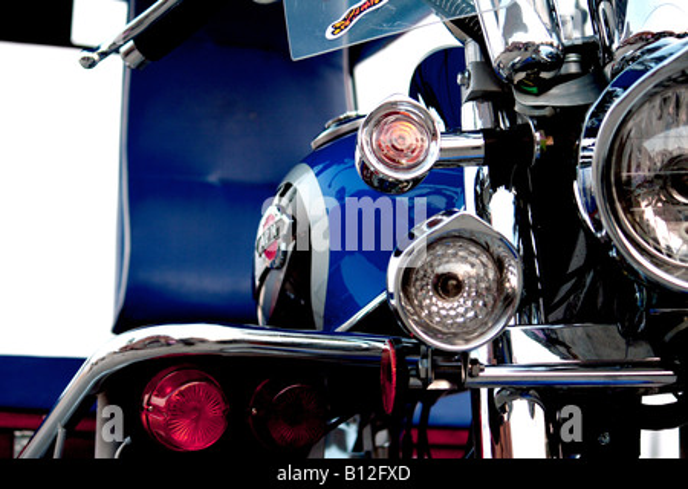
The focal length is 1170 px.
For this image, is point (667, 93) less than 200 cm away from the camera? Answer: Yes
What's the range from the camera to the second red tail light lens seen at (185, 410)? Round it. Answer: 113 cm
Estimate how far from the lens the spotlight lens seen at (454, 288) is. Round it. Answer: 110 cm
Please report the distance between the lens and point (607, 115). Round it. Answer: 103 cm
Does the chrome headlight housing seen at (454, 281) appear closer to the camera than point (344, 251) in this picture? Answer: Yes
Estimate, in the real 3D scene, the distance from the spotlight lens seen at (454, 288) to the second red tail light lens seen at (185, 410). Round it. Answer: 29 cm
